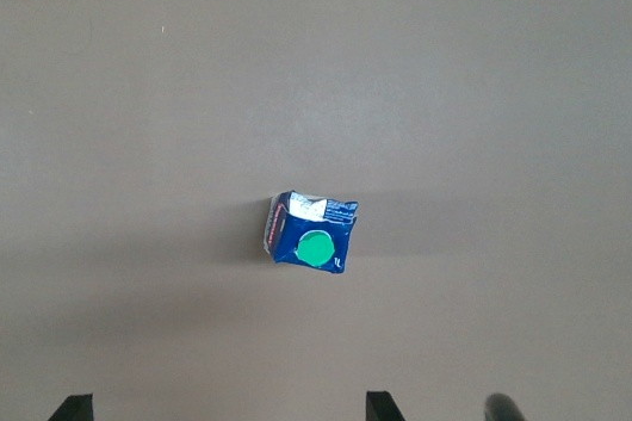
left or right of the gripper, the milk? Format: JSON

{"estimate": "right"}

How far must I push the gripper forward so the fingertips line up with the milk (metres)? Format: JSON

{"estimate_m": 0.263}

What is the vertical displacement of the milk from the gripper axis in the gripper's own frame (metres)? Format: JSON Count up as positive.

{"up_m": 0.028}

